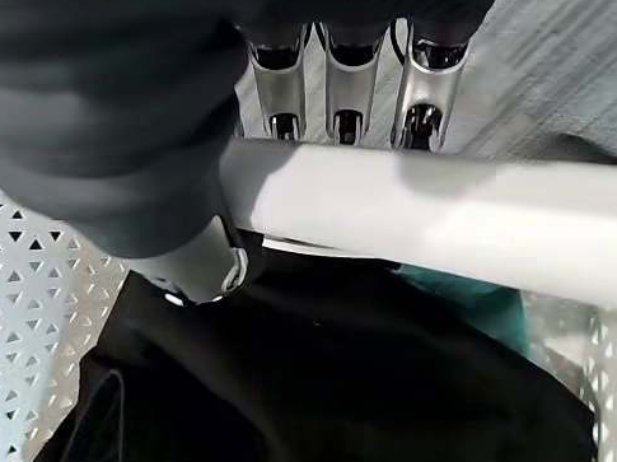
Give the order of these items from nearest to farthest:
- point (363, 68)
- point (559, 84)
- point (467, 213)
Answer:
point (467, 213), point (363, 68), point (559, 84)

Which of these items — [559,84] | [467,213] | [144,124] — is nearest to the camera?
[144,124]

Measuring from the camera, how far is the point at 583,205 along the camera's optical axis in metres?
0.07

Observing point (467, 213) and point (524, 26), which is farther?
point (524, 26)

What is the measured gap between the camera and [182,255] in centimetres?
8.6

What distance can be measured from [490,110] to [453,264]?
2.070 ft

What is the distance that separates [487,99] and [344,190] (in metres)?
0.63

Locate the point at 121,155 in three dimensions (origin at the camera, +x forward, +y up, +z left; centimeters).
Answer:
(6.3, 1.2, 2.9)

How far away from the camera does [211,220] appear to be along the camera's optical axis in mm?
87

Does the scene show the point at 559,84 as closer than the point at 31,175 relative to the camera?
No

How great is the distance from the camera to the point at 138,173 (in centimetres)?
6.7

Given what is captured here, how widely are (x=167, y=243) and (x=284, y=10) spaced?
1.90 inches

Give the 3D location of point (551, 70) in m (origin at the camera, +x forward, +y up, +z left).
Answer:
(0.580, 0.232, -0.352)

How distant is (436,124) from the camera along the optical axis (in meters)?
0.13

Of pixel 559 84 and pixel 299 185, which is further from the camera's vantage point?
pixel 559 84

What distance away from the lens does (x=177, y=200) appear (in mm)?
76

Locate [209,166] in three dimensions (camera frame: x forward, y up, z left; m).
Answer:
(0.078, 0.013, 0.019)

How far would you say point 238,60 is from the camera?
65 mm

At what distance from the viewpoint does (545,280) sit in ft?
0.26

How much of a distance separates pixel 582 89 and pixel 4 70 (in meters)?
0.70

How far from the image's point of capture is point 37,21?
0.04m

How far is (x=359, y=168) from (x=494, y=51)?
0.64 metres

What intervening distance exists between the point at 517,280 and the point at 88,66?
0.08 m
